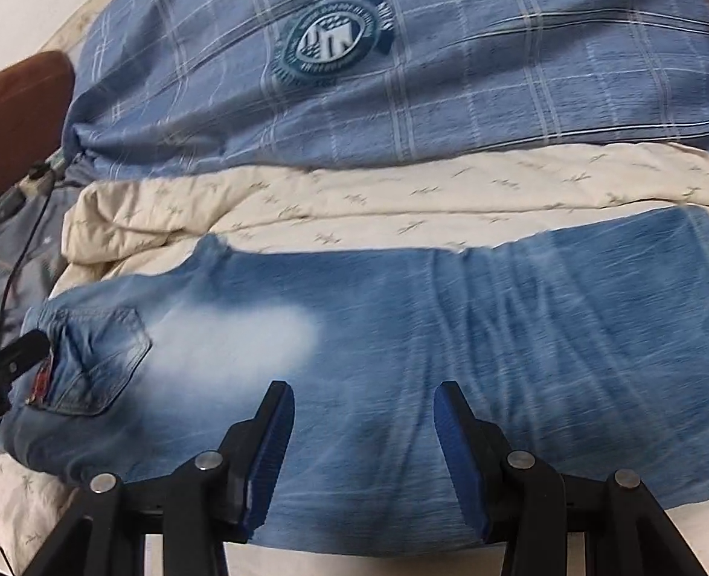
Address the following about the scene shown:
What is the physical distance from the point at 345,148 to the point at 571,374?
1.116 feet

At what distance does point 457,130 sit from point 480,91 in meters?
0.056

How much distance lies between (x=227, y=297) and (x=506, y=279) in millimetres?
204

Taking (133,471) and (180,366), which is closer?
(133,471)

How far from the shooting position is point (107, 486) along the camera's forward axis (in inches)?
2.47

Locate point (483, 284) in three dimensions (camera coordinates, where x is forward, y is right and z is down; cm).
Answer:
(20.4, 7.4, -0.2)

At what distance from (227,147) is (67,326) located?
308 mm

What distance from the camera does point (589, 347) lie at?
0.512 feet

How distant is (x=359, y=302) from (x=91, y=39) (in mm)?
737

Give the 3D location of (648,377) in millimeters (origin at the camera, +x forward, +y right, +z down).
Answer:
(135, 142, 43)

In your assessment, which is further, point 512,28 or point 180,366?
point 512,28

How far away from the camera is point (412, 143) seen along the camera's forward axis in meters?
0.379

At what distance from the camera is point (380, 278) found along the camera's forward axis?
0.240 meters

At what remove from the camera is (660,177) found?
0.235 meters

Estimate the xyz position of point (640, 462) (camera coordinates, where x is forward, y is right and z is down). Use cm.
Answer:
(11.0, 12.2, 7.4)

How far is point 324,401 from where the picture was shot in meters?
0.189

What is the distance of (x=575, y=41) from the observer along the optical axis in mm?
294

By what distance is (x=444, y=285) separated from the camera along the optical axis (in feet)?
0.703

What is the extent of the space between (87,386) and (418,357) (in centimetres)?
24.2

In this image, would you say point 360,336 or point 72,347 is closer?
point 360,336

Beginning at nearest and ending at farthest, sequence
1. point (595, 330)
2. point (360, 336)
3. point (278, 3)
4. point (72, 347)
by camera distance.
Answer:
point (595, 330)
point (360, 336)
point (72, 347)
point (278, 3)

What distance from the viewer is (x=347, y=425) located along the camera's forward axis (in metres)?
0.174

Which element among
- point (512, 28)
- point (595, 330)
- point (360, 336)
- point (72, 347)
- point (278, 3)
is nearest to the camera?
point (595, 330)
